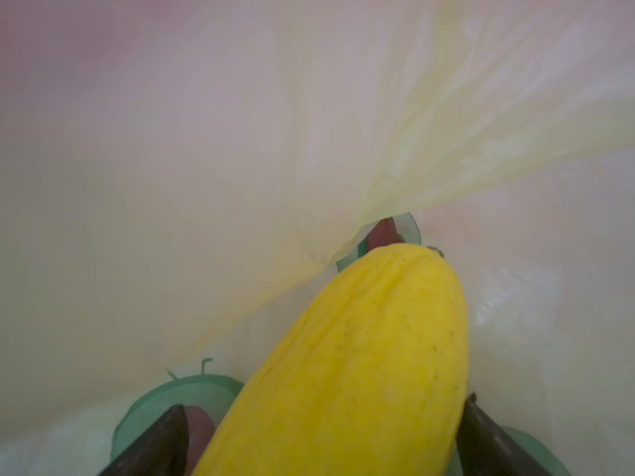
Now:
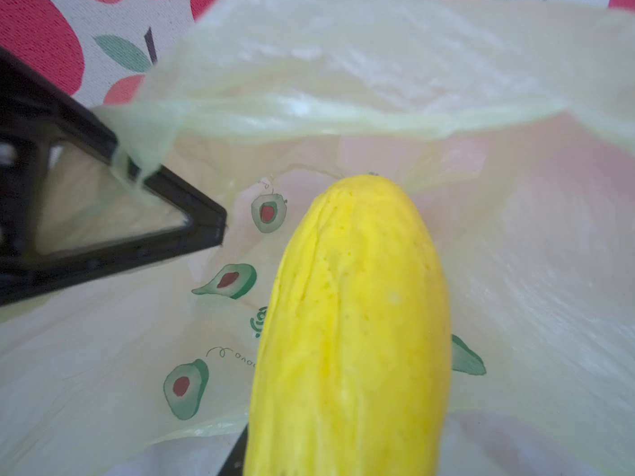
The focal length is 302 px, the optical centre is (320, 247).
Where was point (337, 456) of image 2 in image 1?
moved
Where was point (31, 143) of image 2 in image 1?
moved
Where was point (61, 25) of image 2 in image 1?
out of view
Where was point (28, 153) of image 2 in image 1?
moved
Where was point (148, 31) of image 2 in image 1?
out of view
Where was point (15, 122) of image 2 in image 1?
moved
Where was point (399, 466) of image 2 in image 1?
moved
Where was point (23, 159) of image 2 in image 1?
moved
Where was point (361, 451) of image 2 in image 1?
moved
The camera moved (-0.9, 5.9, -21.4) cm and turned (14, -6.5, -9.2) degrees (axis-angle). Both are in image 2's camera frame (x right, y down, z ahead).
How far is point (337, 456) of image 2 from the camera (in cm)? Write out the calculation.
In image 1: it moved, so can't triangulate
Depth ≈ 5.6 cm
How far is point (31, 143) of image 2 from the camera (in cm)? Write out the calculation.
In image 1: it moved, so can't triangulate
Depth ≈ 8.4 cm
